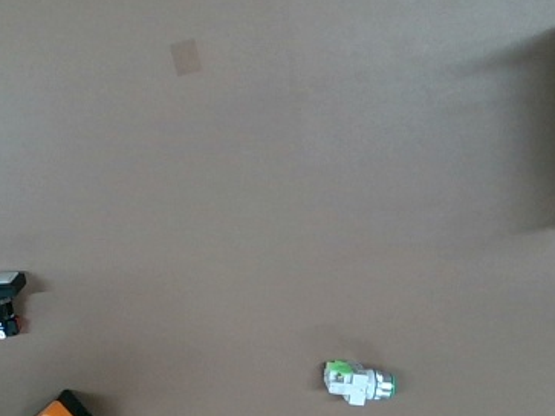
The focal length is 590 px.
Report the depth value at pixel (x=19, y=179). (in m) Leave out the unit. 0.55
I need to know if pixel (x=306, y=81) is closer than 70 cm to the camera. Yes.
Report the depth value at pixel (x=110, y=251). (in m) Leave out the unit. 0.56
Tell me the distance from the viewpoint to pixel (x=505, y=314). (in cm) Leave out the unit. 59
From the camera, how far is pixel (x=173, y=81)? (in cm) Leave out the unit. 55
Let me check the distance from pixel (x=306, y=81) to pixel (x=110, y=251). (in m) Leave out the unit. 0.24
